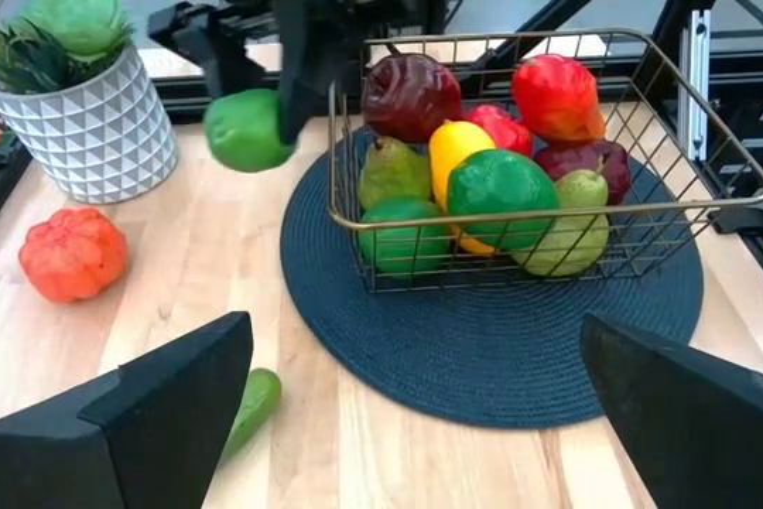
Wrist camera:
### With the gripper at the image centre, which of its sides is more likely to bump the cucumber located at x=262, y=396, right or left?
Left.

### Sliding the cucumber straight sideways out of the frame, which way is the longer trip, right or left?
Right.

